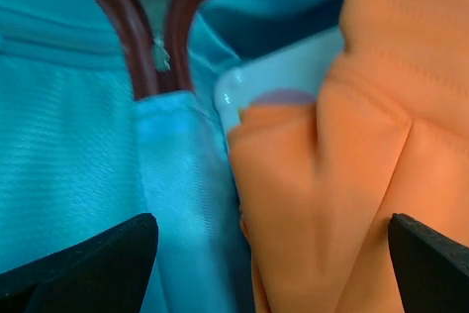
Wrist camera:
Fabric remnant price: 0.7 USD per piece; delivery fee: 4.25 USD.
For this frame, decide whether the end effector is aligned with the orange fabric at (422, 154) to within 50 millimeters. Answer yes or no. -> no
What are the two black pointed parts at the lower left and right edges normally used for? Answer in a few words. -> Gripping and holding objects
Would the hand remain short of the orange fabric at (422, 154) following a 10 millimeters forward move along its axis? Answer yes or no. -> yes
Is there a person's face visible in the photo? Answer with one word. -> No
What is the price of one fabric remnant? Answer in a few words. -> 0.7 USD per piece
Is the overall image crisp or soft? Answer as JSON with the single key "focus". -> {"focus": "soft"}
